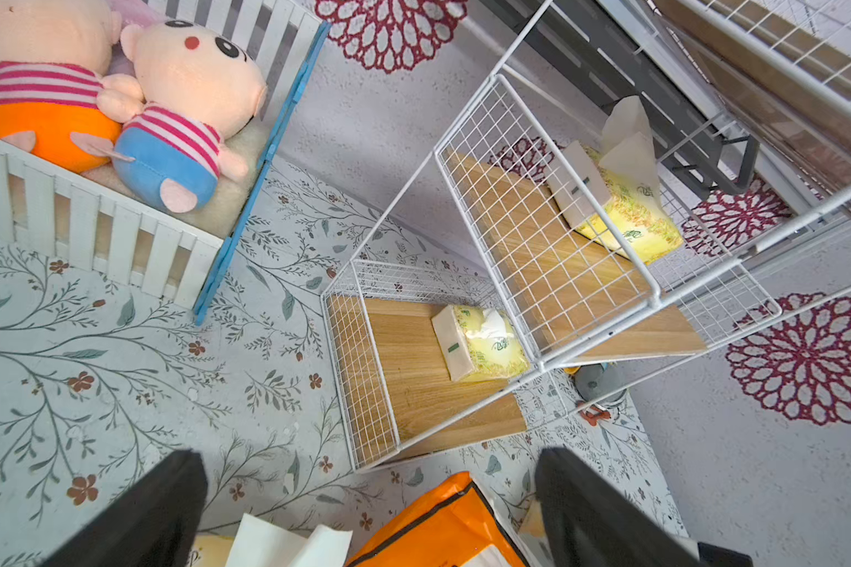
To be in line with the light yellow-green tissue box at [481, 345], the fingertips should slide 0.135 metres to the right.
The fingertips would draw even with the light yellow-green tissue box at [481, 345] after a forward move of 0.330 metres.
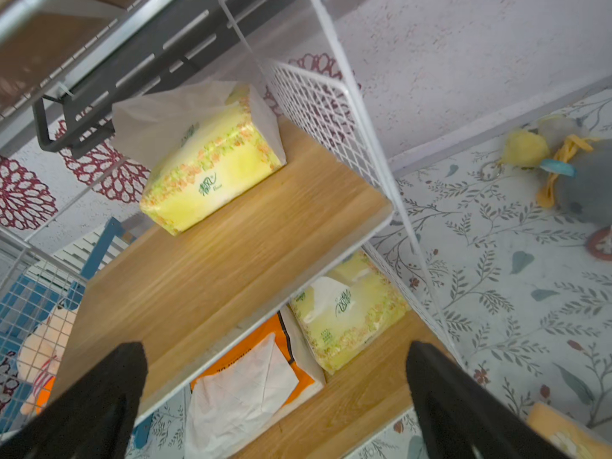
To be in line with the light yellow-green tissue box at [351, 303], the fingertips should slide 0.088 metres to the right.
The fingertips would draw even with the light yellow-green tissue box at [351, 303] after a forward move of 0.190 metres.
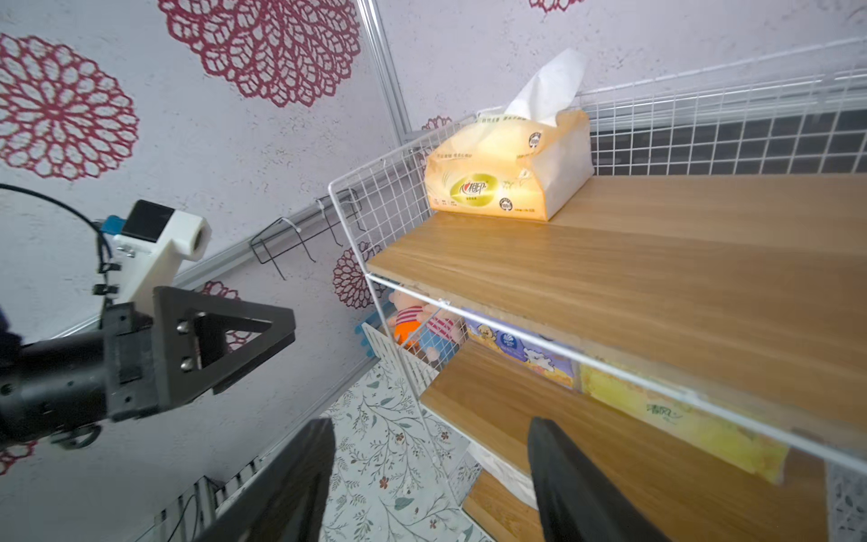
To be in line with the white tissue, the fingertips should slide 0.096 metres to the right.
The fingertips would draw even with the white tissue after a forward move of 0.226 metres.
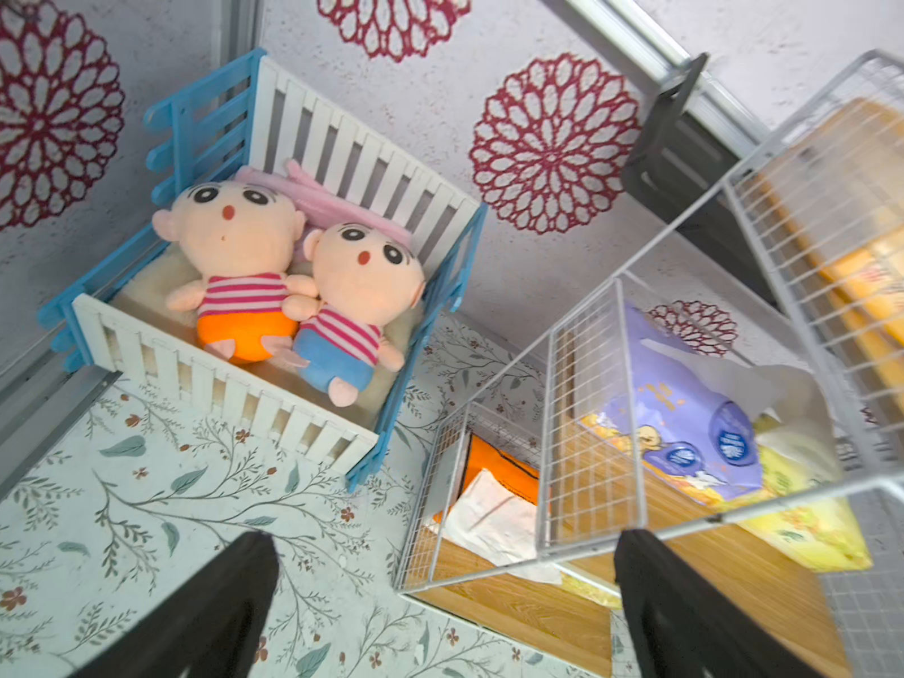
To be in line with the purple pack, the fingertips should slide 0.166 metres to the right.
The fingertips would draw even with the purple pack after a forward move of 0.144 metres.
